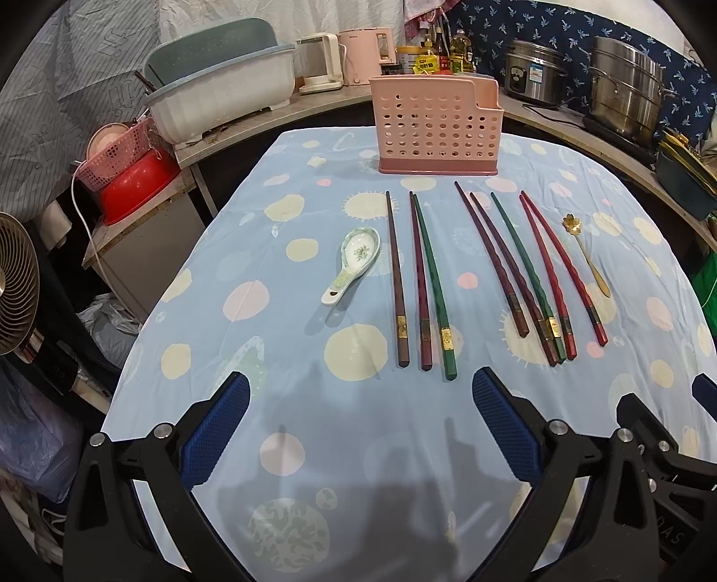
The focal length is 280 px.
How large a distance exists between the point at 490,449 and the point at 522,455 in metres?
0.10

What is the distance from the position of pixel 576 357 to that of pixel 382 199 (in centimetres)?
27.9

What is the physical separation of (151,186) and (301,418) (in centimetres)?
72.6

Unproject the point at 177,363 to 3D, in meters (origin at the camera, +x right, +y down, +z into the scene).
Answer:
(-0.157, 0.063, 0.196)

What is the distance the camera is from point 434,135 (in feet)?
1.08

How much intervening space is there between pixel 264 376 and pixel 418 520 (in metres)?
0.14

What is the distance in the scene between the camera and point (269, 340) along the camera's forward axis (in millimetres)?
210

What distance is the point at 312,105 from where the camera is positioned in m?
0.58

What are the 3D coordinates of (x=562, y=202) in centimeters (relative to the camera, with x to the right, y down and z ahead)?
(29.1, -12.7, 30.2)

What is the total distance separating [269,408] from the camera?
17.2 centimetres

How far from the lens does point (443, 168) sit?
0.36 m

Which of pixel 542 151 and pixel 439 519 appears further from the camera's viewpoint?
pixel 542 151

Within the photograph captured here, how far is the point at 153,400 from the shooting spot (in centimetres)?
17.2

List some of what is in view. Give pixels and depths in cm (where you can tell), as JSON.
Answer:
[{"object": "red basin", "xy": [134, 188], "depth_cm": 50.7}, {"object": "white ceramic spoon", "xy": [353, 261], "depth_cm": 26.4}, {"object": "fan", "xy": [15, 287]}, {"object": "white dish tub", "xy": [224, 102], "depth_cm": 50.0}, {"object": "small gold spoon", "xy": [585, 255], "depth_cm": 23.5}, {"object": "pink perforated holder", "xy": [436, 125], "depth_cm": 31.6}]

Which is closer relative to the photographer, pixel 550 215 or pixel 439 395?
pixel 439 395

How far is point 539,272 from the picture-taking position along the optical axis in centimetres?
23.1

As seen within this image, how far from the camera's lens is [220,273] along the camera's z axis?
0.882ft

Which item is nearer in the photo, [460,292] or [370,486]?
[370,486]
